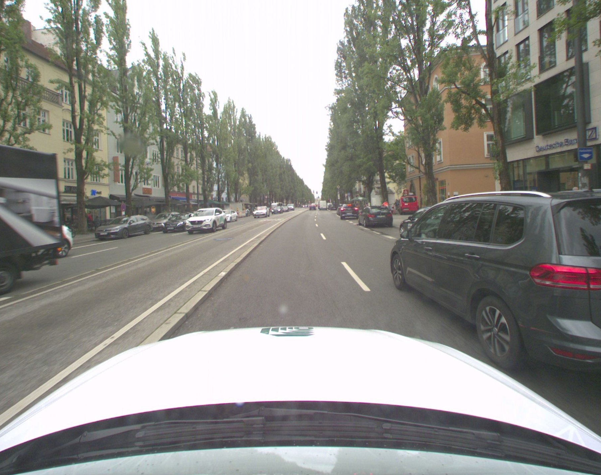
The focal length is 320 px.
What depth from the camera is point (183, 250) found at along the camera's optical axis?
1169cm

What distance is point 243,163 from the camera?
72.3 meters

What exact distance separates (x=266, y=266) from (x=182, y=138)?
34.0 meters

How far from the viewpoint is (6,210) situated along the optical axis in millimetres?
6608

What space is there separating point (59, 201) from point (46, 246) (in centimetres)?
121

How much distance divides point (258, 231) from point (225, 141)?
4607 centimetres

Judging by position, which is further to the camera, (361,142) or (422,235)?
(361,142)

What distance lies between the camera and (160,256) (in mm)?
10179

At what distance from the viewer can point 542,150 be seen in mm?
20598

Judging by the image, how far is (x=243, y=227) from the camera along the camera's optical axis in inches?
901

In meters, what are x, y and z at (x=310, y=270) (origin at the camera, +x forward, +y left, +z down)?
(7.65, -0.20, 0.74)

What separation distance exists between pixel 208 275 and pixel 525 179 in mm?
23444

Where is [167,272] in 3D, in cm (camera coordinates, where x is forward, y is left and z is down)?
(755, 314, 79)

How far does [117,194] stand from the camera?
37656 mm

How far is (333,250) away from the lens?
10.9 m

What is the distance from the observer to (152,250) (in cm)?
1304

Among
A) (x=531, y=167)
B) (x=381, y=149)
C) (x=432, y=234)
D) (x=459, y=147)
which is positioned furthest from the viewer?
(x=381, y=149)

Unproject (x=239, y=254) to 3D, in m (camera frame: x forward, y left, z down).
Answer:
(9.53, 1.81, 0.49)

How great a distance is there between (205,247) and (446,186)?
31615 mm

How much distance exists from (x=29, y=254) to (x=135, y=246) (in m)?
7.47

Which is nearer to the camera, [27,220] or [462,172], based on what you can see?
[27,220]

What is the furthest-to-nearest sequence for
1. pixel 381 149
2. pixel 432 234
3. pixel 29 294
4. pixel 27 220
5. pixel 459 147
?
1. pixel 381 149
2. pixel 459 147
3. pixel 27 220
4. pixel 29 294
5. pixel 432 234

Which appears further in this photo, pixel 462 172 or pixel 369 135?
pixel 369 135
